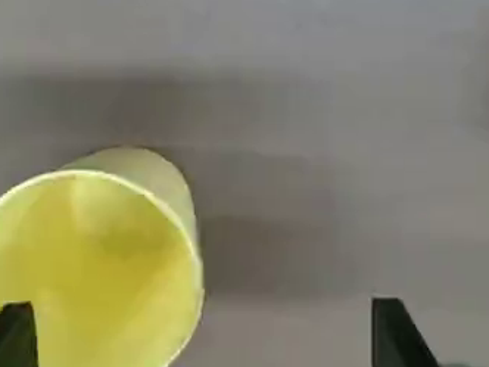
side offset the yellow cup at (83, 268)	0.058 m to the left
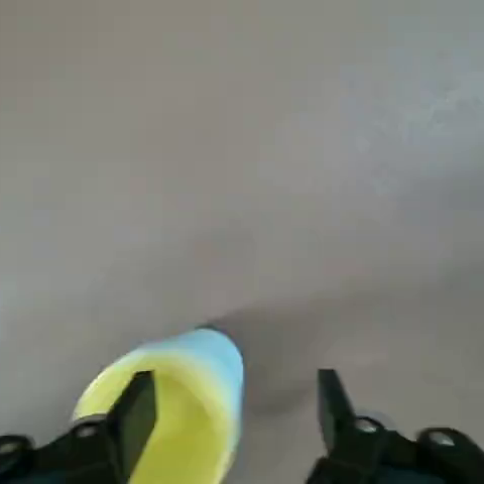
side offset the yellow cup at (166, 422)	0.033 m to the left
